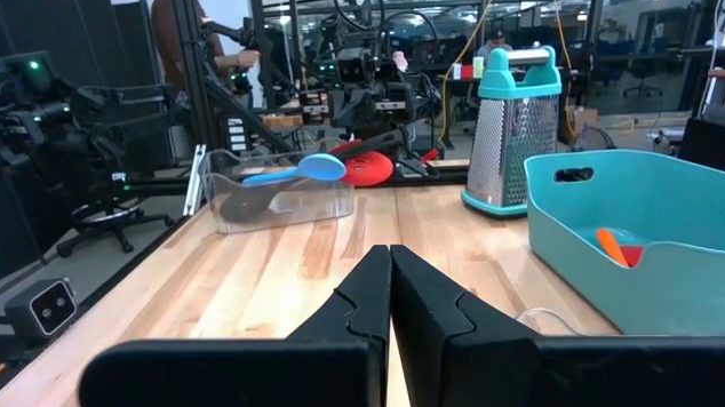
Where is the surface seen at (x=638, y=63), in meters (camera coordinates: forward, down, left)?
(4.462, -1.698, -3.352)

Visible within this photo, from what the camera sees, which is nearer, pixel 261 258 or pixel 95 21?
pixel 261 258

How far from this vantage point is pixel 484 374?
46mm

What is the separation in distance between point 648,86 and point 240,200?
18.271ft

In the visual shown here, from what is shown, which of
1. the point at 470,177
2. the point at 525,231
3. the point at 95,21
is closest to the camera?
the point at 525,231

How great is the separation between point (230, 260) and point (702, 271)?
1.650ft

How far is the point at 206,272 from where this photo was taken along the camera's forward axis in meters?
0.491

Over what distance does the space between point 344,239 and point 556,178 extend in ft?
1.033

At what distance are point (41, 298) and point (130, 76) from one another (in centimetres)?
301.9

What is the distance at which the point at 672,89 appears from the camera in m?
4.424

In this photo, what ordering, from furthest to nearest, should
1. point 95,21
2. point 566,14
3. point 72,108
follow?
point 566,14 > point 95,21 > point 72,108

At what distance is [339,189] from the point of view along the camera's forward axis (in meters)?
0.622

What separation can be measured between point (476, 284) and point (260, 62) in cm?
203.3

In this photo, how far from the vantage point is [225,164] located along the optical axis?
0.716 metres

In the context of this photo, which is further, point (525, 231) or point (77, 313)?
point (525, 231)

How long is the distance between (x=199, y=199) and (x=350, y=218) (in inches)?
12.05

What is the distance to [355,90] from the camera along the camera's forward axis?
1.924 feet

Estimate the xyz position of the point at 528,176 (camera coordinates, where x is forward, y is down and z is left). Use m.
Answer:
(0.495, -0.036, -0.222)

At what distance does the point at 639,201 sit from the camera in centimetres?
49.9

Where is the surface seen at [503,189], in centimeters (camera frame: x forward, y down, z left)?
(58.0, -2.2, -22.0)

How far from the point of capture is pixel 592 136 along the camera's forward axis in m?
2.488

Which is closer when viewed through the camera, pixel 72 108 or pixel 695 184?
pixel 695 184

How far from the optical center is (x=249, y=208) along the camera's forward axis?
59.1 cm
